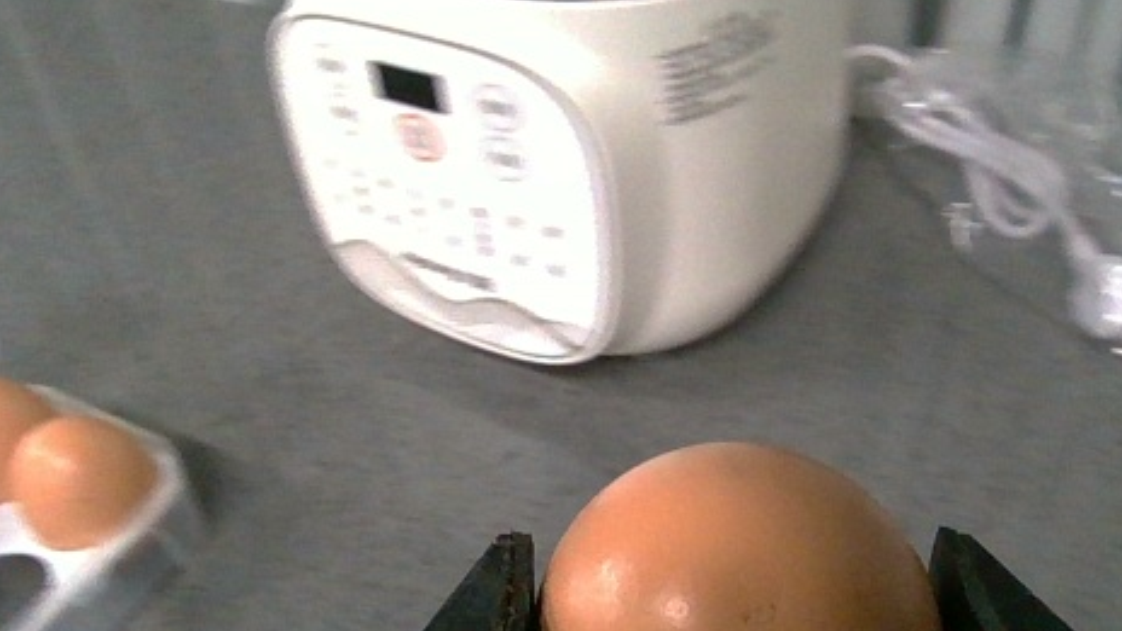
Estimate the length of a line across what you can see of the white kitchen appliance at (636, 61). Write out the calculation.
Real size ≈ 22.4 cm
Opposite edges: (272, 61), (845, 61)
Apparent size = 845 − 272 = 573 px
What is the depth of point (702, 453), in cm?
9.8
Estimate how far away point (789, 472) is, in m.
0.10
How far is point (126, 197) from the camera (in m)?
0.55
